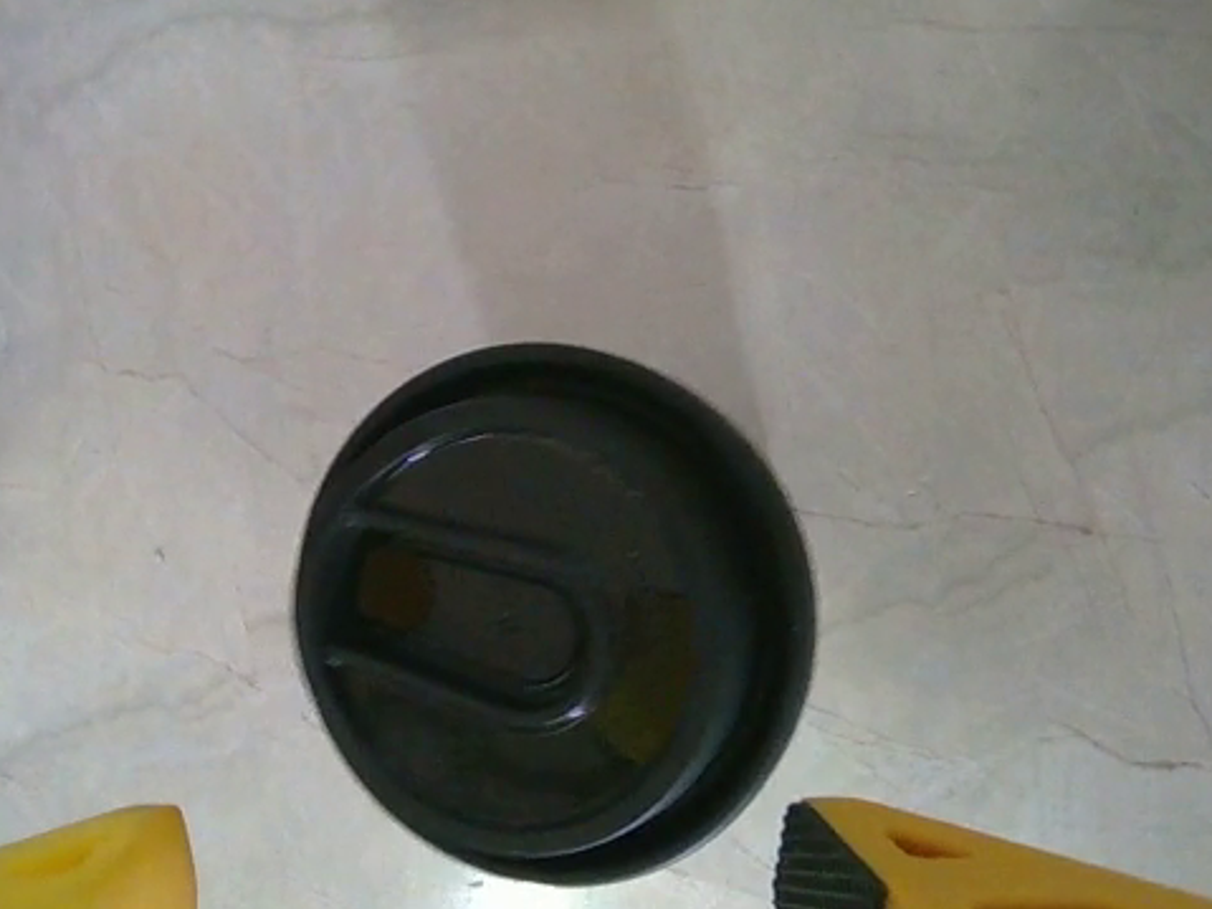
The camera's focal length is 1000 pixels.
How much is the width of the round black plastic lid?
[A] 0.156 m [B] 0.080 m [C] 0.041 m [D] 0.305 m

B

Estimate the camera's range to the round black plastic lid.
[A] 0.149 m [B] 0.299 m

A

